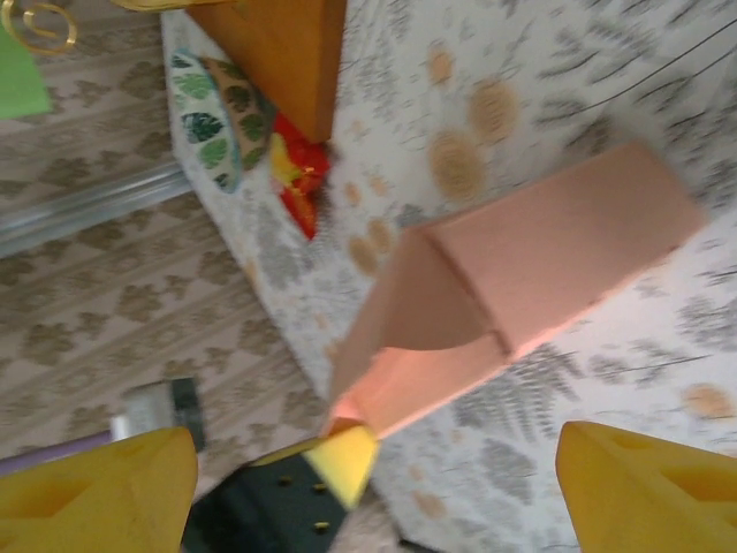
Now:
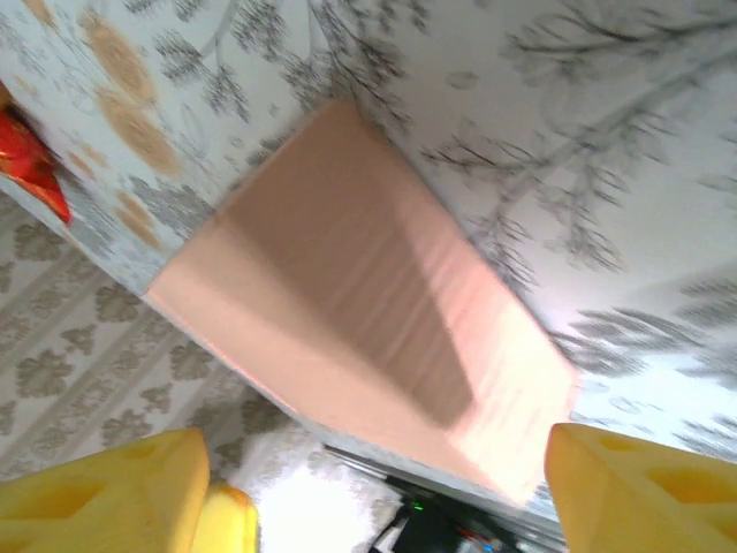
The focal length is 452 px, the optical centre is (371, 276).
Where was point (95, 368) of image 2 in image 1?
[221, 387]
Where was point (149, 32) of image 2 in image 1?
[544, 91]
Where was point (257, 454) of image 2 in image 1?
hidden
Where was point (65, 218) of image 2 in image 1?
[309, 237]
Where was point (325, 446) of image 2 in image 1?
[399, 543]
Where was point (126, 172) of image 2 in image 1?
[404, 201]
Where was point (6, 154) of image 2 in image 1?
[313, 172]
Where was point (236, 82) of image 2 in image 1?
[608, 128]
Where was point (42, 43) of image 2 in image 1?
[416, 97]
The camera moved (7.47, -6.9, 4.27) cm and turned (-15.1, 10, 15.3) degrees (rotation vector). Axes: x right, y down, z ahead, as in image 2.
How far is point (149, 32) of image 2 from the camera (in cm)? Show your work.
Same point in image 1: (544, 91)
Lens distortion: small
With the camera's turn undone = (544, 91) rotated by (15.1, -10, -15.3) degrees = (403, -91)
Parallax in x = 403 - 149 = 254 px
Pixels from centre = 403 - 371 = 32 px
Depth = (focal length × move right - pixels from centre × move ahead) / parallax = (452 × 7.47 - 32 × 4.27) / 254 = (3376.44 - 136.64) / 254 = 3239.8 / 254 = 12.8 cm
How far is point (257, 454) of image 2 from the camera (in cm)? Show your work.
Same point in image 1: hidden, so can't triangulate
Estimated depth ≈ 71.6 cm
